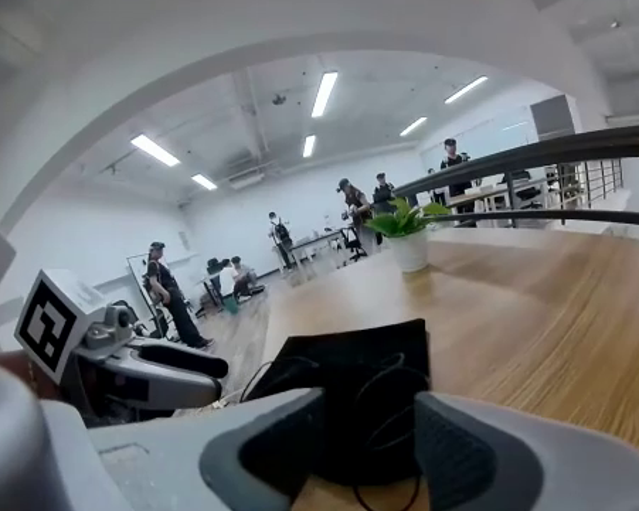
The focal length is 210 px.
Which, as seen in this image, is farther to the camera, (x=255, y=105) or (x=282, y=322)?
(x=255, y=105)

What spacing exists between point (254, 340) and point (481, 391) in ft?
8.654

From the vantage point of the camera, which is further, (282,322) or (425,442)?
(282,322)

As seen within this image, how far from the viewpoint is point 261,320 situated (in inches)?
118.08

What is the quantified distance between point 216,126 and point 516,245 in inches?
182.24

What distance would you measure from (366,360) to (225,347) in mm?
2803

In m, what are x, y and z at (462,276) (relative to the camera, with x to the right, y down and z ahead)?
(0.290, 0.037, 0.372)

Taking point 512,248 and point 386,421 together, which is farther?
point 512,248

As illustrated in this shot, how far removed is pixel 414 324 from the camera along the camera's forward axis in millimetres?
269

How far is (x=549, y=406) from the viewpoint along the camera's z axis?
8.4 centimetres

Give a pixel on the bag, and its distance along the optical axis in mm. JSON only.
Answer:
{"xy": [360, 371], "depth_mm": 229}

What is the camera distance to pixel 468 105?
3.955 meters

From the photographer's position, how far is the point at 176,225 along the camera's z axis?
5284mm

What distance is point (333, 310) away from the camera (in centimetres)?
46.5

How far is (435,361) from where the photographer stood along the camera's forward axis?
20.1 cm

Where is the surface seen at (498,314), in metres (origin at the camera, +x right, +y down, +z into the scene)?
(0.243, 0.077, 0.221)

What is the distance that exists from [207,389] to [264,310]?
11.254 ft

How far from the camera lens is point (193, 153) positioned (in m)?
4.064
